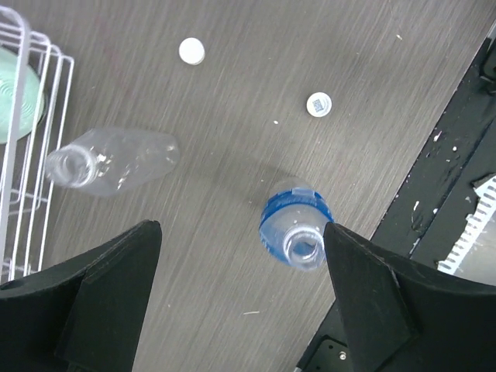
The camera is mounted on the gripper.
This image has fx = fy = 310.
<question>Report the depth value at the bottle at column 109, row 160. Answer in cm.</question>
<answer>25.4 cm</answer>
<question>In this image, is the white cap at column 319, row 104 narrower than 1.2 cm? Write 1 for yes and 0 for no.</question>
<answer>0</answer>
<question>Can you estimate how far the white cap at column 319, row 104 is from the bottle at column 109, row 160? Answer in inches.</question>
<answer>10.3 in</answer>
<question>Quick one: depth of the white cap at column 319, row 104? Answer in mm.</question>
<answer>389 mm</answer>
